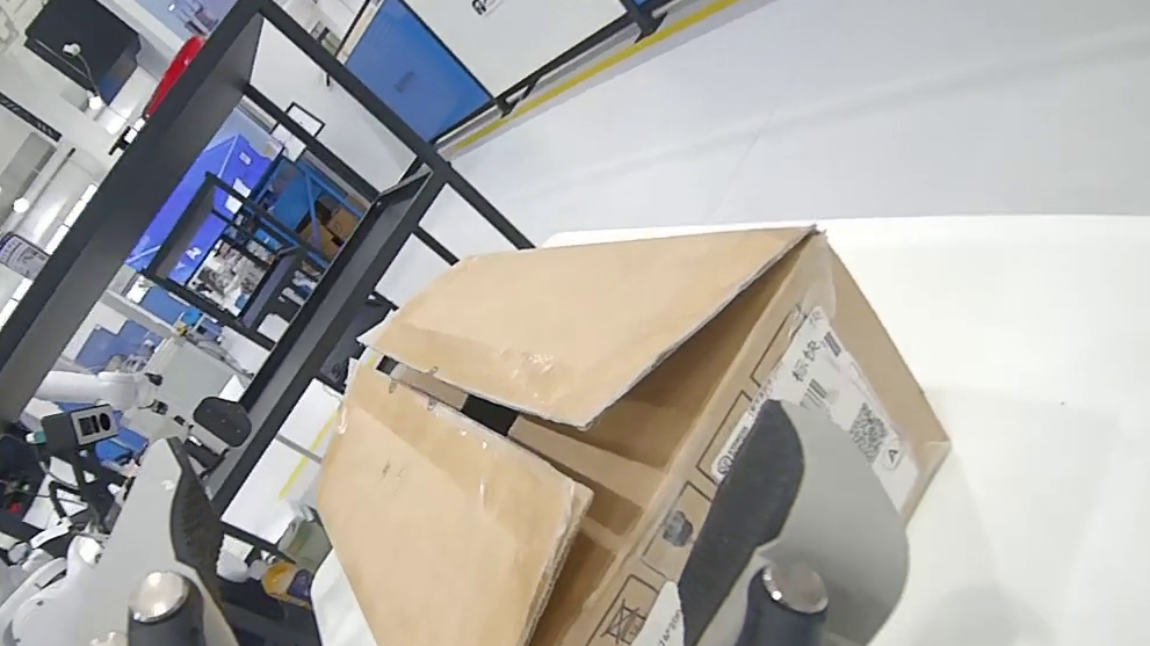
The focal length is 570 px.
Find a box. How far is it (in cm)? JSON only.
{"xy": [499, 495], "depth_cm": 21.8}
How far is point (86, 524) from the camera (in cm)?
49.0
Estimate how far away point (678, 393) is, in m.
0.219
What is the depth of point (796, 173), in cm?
145.2
